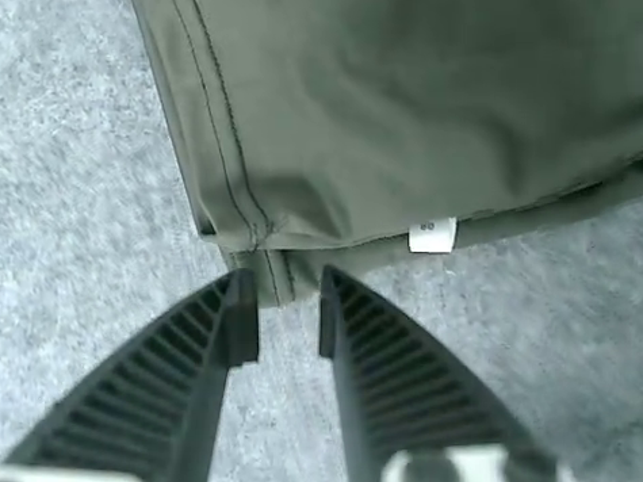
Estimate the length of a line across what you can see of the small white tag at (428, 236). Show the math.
Physical size ≈ 1.7 cm
Endpoints: (408, 236), (455, 236)
Apparent size = 455 − 408 = 47 px
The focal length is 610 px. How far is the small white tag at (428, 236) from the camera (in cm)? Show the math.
Depth = focal length × physical size ÷ apparent size = 610 × 1.7 ÷ 47 = 22.1 cm
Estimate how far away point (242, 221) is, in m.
0.224
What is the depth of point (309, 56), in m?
0.223
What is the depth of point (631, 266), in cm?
22.0
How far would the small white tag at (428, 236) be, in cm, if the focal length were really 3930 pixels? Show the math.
Depth = focal length × physical size ÷ apparent size = 3930 × 1.7 ÷ 47 = 142.1 cm
